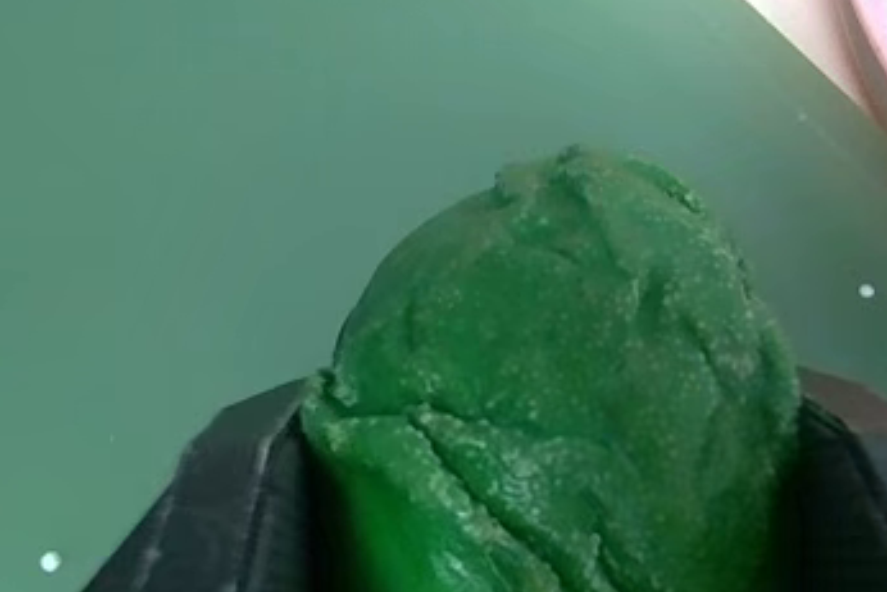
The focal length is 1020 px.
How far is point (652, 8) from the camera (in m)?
0.179
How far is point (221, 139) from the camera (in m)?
0.164
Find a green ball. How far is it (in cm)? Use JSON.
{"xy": [549, 419], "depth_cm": 7.5}
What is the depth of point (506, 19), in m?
0.178
